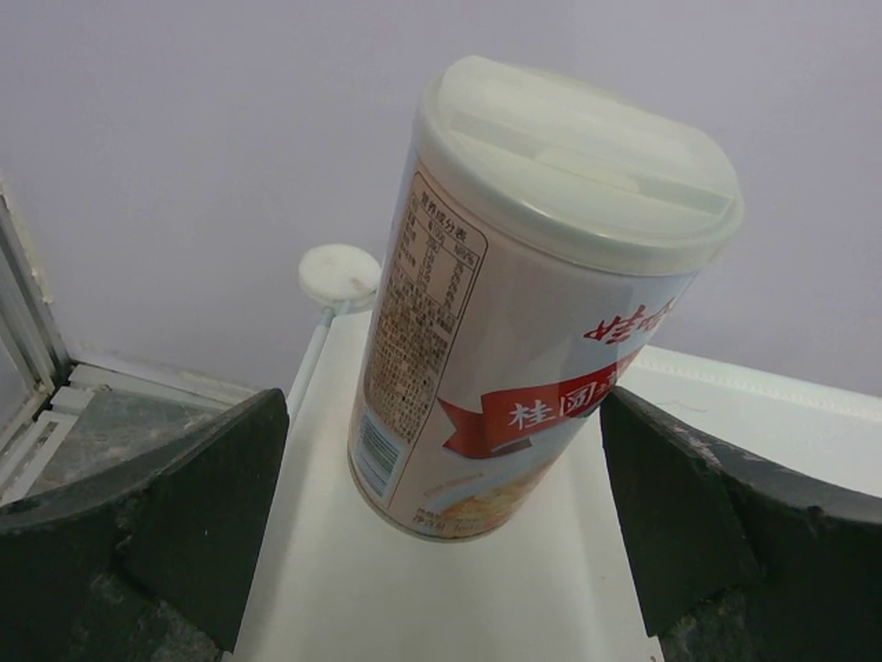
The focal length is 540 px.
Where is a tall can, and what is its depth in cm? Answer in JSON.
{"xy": [561, 213], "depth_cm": 8.8}
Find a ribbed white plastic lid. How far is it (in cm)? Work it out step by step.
Pixel: (608, 185)
Edge pixels: (420, 109), (732, 234)
Size in the image = sqrt((732 - 420)**2 + (234 - 109)**2) = 336 px
Actual size ~ 6.2 cm
Distance = focal length * actual size / size in the image = 540 * 6.2 / 336 = 10.0 cm
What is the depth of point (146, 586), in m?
0.080
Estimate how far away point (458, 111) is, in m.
0.098
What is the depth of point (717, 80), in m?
0.299
